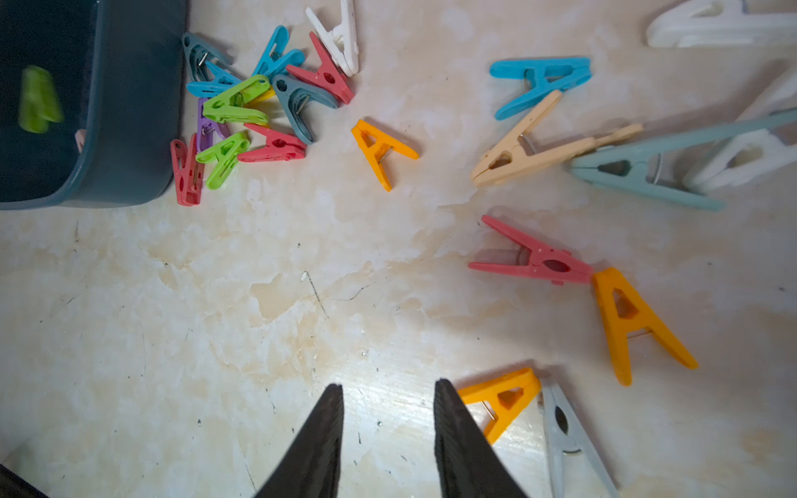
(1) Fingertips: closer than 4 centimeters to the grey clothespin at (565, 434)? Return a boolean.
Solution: False
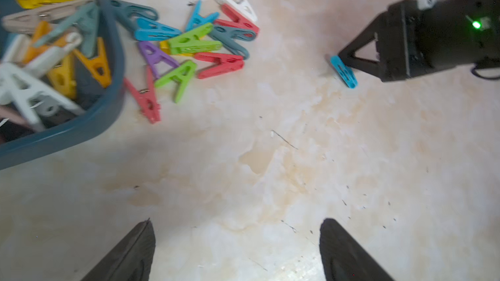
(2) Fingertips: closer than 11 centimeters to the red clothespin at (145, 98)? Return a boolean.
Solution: False
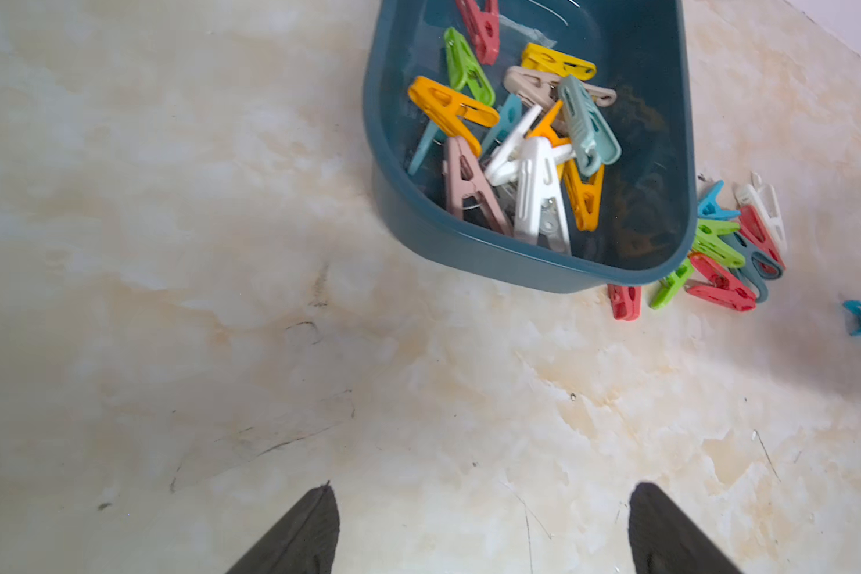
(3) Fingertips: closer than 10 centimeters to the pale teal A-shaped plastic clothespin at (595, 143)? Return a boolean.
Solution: False
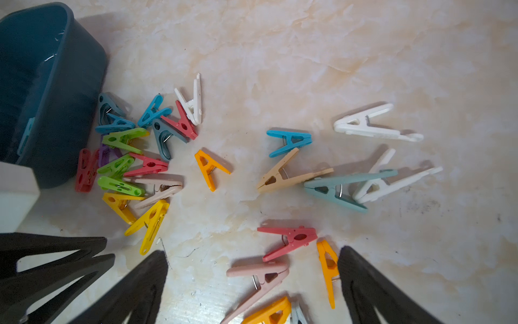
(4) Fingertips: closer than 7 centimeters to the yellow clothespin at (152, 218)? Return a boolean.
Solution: False
